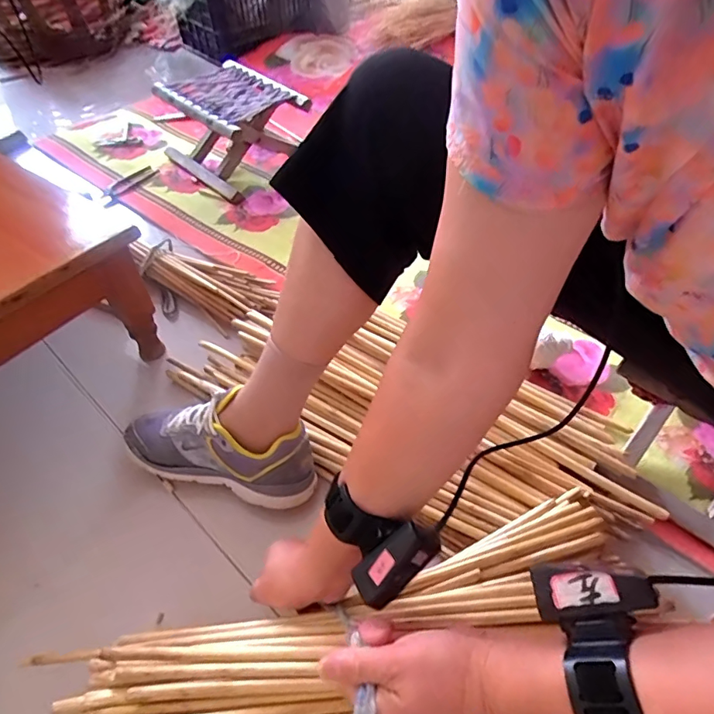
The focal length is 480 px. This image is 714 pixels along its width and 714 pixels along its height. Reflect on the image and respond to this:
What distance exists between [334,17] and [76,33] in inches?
32.63

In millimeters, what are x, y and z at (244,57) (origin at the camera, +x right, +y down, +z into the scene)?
(-339, -900, 1446)

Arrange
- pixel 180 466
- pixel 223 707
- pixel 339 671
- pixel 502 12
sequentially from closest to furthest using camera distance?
pixel 502 12 → pixel 339 671 → pixel 223 707 → pixel 180 466

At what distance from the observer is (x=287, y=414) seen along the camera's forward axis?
1.844ft

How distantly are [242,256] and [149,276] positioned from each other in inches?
6.49

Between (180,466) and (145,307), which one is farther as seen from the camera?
(145,307)

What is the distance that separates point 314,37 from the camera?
160.9 centimetres

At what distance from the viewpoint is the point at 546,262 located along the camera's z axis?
26.9cm

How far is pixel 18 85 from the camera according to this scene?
1.327 meters

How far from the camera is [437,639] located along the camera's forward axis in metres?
0.332

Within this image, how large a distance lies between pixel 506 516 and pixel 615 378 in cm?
30.1

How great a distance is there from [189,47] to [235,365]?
4.740 ft

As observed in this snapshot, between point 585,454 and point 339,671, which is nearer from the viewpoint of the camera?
point 339,671

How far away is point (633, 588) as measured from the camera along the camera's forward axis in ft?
0.969

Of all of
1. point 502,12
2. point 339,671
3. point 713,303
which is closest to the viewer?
point 502,12

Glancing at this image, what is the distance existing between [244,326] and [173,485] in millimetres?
251

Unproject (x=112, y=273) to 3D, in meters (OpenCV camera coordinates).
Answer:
(-0.306, -0.104, 0.602)

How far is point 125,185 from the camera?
103.2 centimetres

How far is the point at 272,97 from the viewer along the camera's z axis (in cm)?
104.9

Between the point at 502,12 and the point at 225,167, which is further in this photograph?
the point at 225,167

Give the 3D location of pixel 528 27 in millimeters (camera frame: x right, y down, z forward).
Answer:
(68, -131, 192)

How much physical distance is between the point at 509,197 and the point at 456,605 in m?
0.353

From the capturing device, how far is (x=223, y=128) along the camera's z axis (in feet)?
3.154
